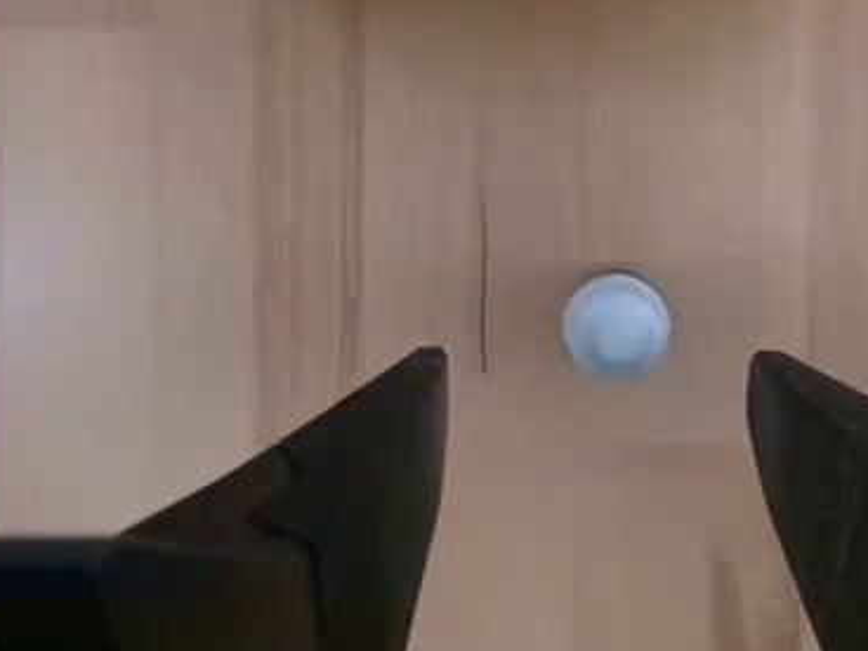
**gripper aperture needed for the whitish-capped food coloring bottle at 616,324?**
About 1.8 cm, judging by the image.

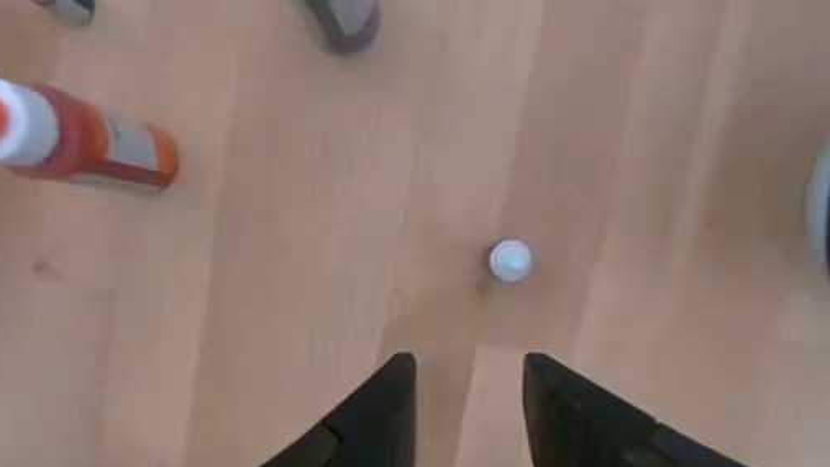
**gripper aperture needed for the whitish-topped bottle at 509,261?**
About 2.0 cm, judging by the image.

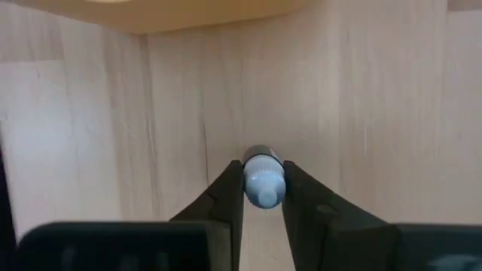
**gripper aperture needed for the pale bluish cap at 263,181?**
About 1.4 cm, judging by the image.

